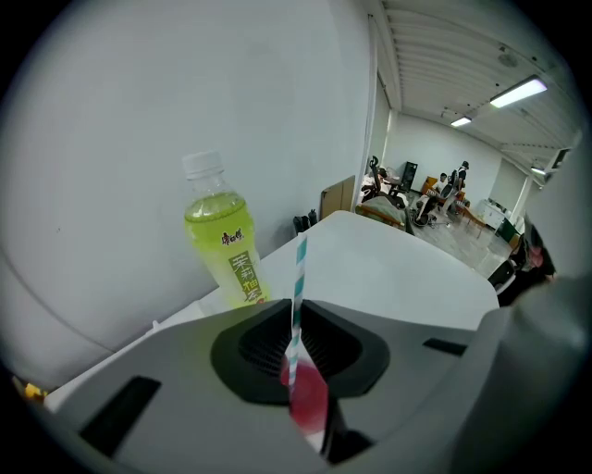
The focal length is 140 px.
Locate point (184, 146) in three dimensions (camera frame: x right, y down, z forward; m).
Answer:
(-0.217, -0.172, 0.199)

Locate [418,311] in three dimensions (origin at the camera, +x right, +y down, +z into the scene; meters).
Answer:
(0.237, 0.148, 0.199)

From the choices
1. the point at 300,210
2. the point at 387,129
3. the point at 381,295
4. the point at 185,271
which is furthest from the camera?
the point at 387,129

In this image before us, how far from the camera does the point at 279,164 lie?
1.401 ft

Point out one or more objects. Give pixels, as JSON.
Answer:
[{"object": "cup", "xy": [308, 404]}, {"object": "teal-and-white striped straw", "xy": [301, 263]}]

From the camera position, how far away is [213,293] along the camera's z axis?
231 mm

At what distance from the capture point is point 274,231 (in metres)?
0.533

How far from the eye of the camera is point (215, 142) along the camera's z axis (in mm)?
246

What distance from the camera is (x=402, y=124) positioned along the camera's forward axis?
325.9 centimetres

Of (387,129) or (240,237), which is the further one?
(387,129)

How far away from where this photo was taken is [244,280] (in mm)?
152

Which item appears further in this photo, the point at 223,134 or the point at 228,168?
the point at 228,168

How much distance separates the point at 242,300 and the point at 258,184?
1.077 feet

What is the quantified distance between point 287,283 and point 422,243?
0.432m

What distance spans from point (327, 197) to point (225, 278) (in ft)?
2.552

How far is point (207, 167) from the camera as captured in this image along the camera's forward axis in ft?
0.308

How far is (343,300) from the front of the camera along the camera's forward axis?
0.234 metres

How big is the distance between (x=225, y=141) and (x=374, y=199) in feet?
4.350
